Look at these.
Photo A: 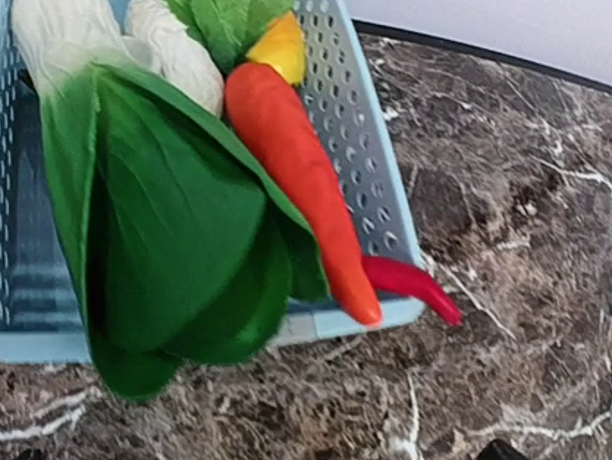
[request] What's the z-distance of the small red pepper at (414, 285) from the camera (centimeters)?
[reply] Approximately 23.4 centimetres.
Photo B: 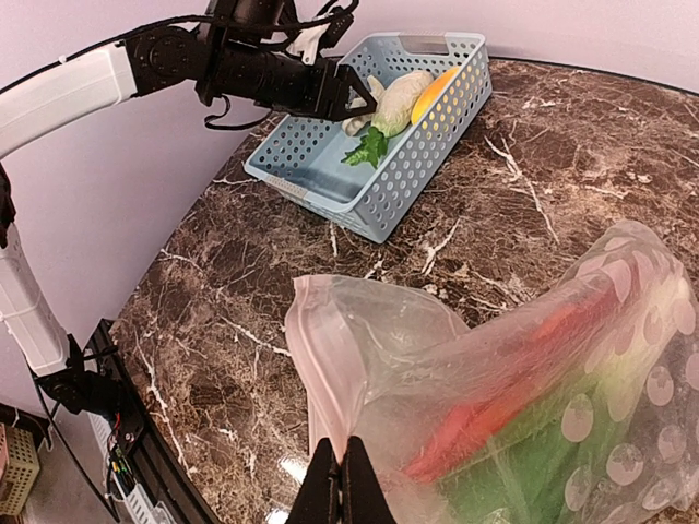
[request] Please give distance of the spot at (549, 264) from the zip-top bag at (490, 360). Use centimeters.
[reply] Straight line: 14.3 centimetres.
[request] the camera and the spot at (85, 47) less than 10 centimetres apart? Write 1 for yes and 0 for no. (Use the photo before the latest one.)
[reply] 0
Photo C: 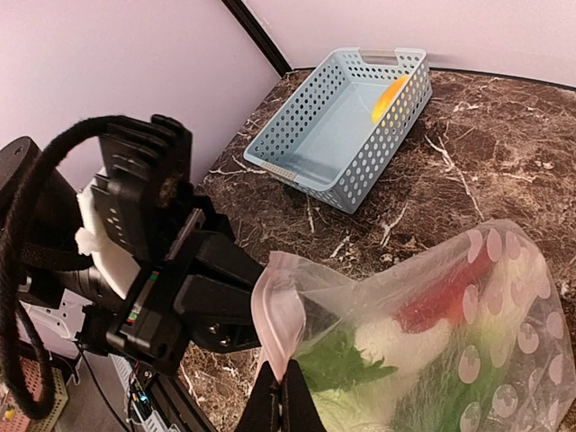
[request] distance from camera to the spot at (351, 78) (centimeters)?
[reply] The spot at (351, 78) sits about 57.6 centimetres away.
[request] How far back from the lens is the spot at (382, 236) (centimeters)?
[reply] It's about 38.8 centimetres away.
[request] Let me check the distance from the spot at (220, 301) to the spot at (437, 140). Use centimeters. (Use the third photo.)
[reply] approx 41.0 centimetres
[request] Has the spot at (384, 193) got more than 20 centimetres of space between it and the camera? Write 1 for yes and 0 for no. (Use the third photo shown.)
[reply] 1
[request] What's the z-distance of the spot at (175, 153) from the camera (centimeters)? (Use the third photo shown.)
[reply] It's 9.5 centimetres away.
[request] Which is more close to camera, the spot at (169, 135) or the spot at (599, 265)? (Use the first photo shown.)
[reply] I'd say the spot at (169, 135).
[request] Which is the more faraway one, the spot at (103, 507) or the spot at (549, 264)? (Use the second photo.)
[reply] The spot at (103, 507) sits farther back.
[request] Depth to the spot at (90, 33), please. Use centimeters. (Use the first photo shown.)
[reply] About 22.5 centimetres.
